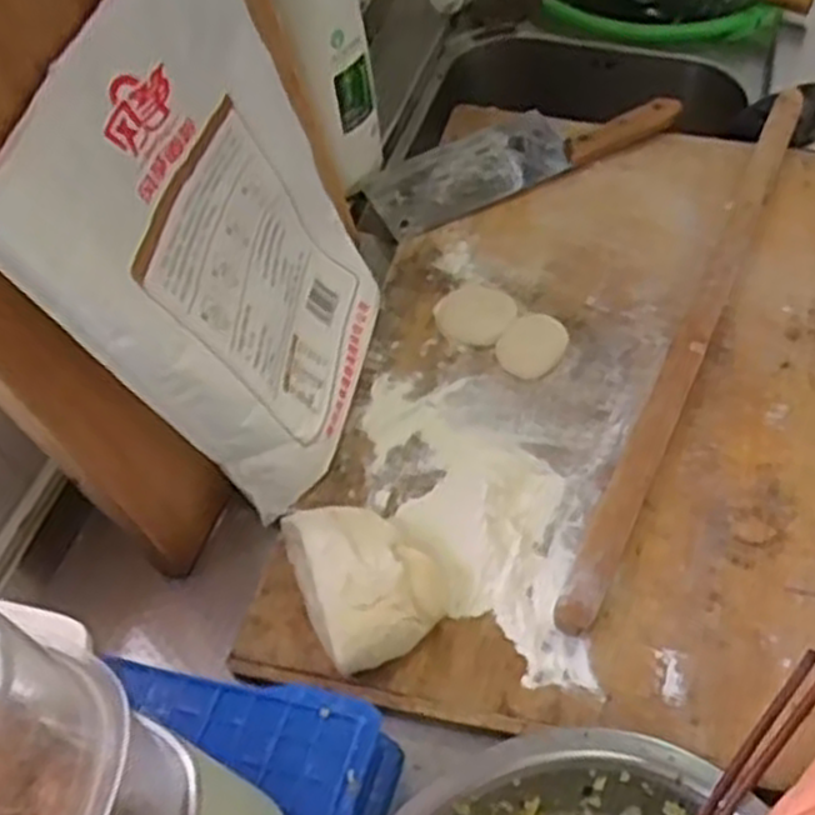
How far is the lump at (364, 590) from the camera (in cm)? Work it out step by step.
Endpoints: (320, 507), (375, 668)
Physical span ≈ 11.1 cm
Span in the image = √((375 - 320)² + (668 - 507)²) = 170 px
Focal length ≈ 920 px
Depth = focal length · physical span / span in the image = 920 · 11.1 / 170 = 60.1 cm
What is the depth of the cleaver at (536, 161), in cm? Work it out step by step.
Endpoints: (361, 226), (670, 98)
Physical span ≈ 31.7 cm
Span in the image = √((670 - 361)² + (226 - 98)²) = 334 px
Depth = focal length · physical span / span in the image = 920 · 31.7 / 334 = 87.3 cm
